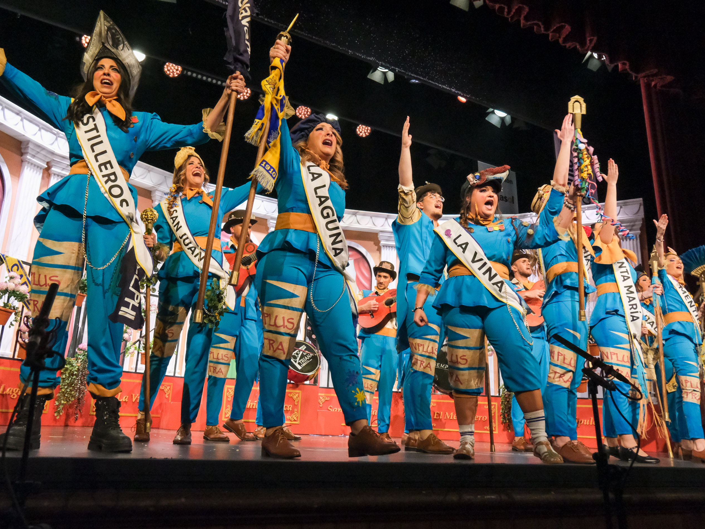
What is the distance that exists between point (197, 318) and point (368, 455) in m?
1.07

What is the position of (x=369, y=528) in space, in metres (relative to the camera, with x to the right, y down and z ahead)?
(0.06, 0.99, 2.11)

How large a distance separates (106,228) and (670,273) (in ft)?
19.2

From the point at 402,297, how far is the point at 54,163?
8565 millimetres

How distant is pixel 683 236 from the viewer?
24.3 feet

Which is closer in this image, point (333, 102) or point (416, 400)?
point (416, 400)

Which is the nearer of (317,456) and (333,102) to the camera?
(317,456)

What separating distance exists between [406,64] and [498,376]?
615 cm

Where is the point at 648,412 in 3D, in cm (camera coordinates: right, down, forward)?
(367, 183, 699)

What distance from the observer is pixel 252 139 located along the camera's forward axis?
2998mm

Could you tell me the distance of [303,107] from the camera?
386 inches

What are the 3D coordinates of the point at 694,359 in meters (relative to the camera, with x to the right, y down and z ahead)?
(3.25, 0.91, 5.35)

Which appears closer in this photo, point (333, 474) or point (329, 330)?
point (333, 474)

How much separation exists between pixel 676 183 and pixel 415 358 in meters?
5.26

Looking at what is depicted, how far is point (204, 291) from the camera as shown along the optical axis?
10.4 feet

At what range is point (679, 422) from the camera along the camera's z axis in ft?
17.8

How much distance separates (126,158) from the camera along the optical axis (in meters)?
2.91

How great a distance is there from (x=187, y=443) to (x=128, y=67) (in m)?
2.23

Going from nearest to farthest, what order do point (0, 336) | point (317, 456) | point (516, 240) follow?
point (317, 456), point (516, 240), point (0, 336)

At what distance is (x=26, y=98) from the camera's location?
9.11 ft

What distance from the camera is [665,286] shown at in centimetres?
576

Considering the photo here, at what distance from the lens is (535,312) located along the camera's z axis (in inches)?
258

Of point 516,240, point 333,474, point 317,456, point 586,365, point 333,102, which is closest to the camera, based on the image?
point 333,474
